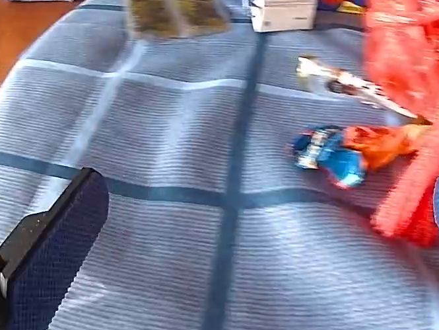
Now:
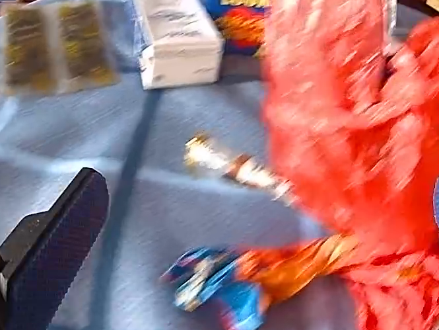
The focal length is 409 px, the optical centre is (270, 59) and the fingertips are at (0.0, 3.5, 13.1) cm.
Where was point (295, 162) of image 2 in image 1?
[385, 53]
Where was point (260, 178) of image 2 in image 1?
[356, 81]
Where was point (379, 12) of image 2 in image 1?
out of view
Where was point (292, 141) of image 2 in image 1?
[382, 39]
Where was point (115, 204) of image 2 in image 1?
[243, 108]
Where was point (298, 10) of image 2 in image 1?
out of view
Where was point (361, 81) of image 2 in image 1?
out of view
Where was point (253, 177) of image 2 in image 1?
[350, 81]
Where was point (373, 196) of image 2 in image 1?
out of view
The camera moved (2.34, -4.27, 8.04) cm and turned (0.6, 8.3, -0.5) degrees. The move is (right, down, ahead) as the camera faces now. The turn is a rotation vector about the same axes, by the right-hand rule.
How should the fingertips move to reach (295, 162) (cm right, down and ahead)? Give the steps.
In image 1: (385, 53)
Lens distortion: small
With the camera's turn undone = (385, 53) rotated by (-0.6, -8.3, 0.5) degrees = (323, 58)
Parallax in y = 58 - 162 = -104 px
Pixels from centre = 58 - 59 = -1 px
Depth = (focal length * move down - pixels from centre * move ahead) / parallax = (409 * (-4.27) - (-1) * 8.04) / (-104) = (-1746.43 - (-8.04)) / (-104) = -1738.39 / (-104) = 16.7 cm
Right of the camera = (x - centre x) * depth / focal length = (295 - 270) * 16.7 / 409 = 1.0 cm
Down from the camera = (y - centre y) * depth / focal length = (162 - 59) * 16.7 / 409 = 4.2 cm
Offset = (right, down, depth) - fingertips = (1.0, 4.2, 16.7) - (0.0, 3.5, 13.1) = (1.0, 0.7, 3.6) cm
Between the fingers? no
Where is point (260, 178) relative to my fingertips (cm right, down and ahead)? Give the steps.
In image 1: (356, 81)
Lens distortion: small
With the camera's turn undone = (356, 81) rotated by (-0.6, -8.3, 0.5) degrees = (295, 85)
Parallax in y = 85 - 178 = -93 px
Pixels from centre = 85 - 59 = 26 px
Depth = (focal length * move down - pixels from centre * move ahead) / parallax = (409 * (-4.27) - 26 * 8.04) / (-93) = (-1746.43 - 209.04) / (-93) = -1955.47 / (-93) = 21.0 cm
Right of the camera: about -0.5 cm
Down from the camera: about 6.3 cm
Offset = (right, down, depth) - fingertips = (-0.5, 6.3, 21.0) - (0.0, 3.5, 13.1) = (-0.5, 2.8, 7.9) cm
Between the fingers? no
